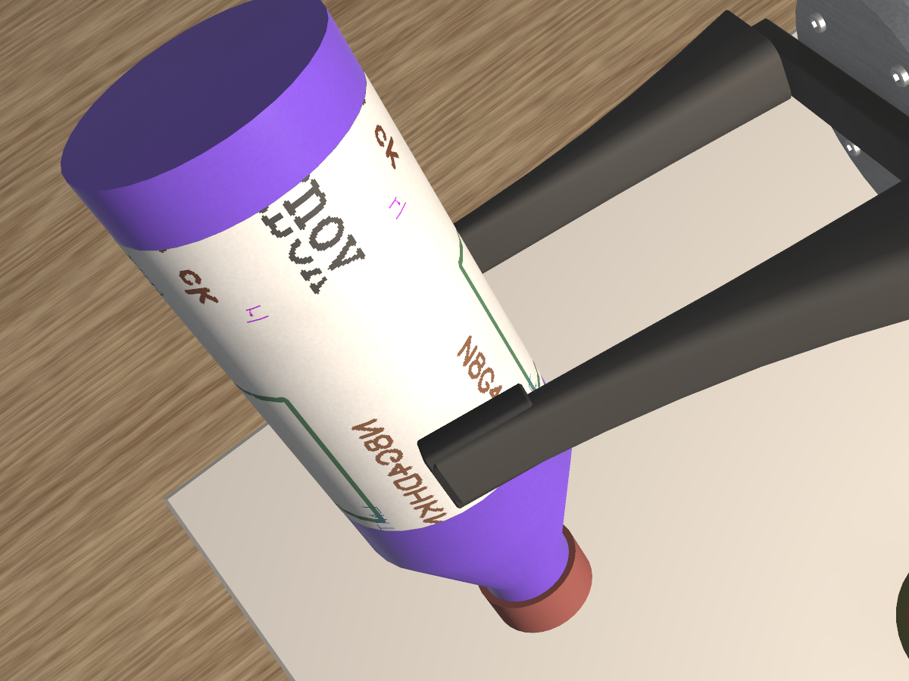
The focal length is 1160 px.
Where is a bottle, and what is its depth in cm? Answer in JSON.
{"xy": [327, 287], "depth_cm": 22.1}
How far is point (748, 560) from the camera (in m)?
0.524
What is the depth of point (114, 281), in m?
1.342
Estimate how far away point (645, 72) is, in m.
1.391
